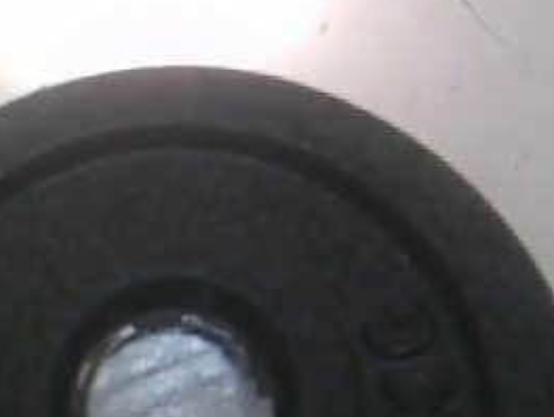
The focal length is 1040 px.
Checking: how far is the surface at (161, 293) from my camera right now?
(a) 4.0 inches
(b) 1.9 inches
(a) 4.0 inches
Which is the closer of the two, the surface at (411, 30) or the surface at (500, 354)?
(a) the surface at (411, 30)
(b) the surface at (500, 354)
(b) the surface at (500, 354)
I'd like to know the distance between the surface at (376, 104) and the surface at (500, 354).
(a) 9.2 inches
(b) 18.4 inches
(a) 9.2 inches
The surface at (472, 173) or the surface at (180, 310): which one is farther away from the camera?
(a) the surface at (472, 173)
(b) the surface at (180, 310)
(a) the surface at (472, 173)
Check whether the distance from the camera to the surface at (376, 104) exceeds 20 inches.
(a) No
(b) Yes
(a) No
camera to the surface at (510, 175) distance pls
(a) 29.1 inches
(b) 18.1 inches
(c) 11.3 inches
(c) 11.3 inches
